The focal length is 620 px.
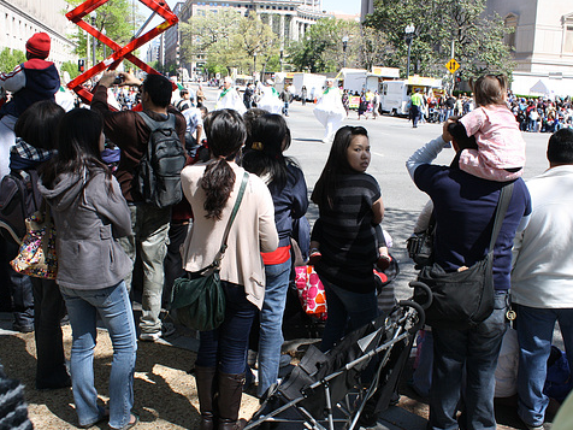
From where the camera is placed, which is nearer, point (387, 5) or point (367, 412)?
point (367, 412)

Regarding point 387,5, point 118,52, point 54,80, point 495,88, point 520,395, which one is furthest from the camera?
point 387,5

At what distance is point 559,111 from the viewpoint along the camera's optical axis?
3466 centimetres

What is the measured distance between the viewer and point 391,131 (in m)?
27.1

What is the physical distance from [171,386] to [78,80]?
12.9 feet

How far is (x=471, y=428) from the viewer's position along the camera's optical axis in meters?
3.76

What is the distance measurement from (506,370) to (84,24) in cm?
587

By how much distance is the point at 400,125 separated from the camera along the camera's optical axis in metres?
32.1

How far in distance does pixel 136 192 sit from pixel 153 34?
3.02m

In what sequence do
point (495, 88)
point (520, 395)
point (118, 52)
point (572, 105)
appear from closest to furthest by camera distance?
point (495, 88), point (520, 395), point (118, 52), point (572, 105)

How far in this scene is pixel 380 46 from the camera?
60.6 meters

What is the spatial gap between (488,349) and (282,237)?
147 centimetres

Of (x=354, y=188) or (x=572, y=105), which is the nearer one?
(x=354, y=188)

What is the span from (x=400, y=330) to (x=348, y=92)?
49574 millimetres

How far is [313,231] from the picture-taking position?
426cm

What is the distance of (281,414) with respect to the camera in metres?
4.03

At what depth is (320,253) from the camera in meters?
4.17

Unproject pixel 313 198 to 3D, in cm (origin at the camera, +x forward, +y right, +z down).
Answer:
(416, 18, -11)

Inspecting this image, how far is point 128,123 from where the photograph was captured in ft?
16.0

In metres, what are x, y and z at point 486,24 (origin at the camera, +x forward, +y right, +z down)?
(56.11, 18.29, -17.35)

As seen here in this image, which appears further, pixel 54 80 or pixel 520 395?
pixel 54 80

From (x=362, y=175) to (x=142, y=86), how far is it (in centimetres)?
216

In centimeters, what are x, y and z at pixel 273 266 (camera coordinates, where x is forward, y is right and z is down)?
(396, -8, 33)
